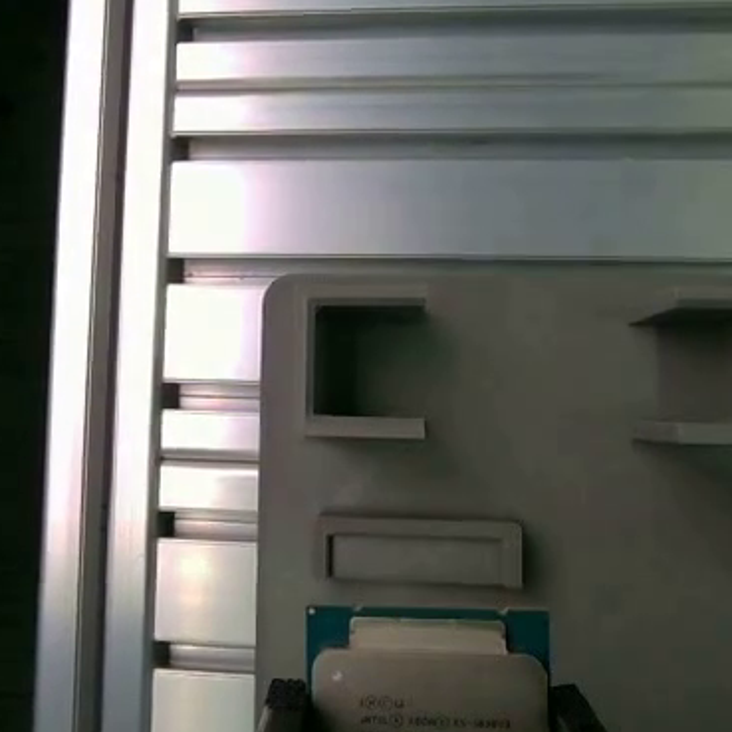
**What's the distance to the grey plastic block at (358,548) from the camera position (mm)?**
Approximately 220 mm.

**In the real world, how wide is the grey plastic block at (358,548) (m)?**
Approximately 0.018 m.

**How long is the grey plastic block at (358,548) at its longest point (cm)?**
Approximately 5.6 cm.

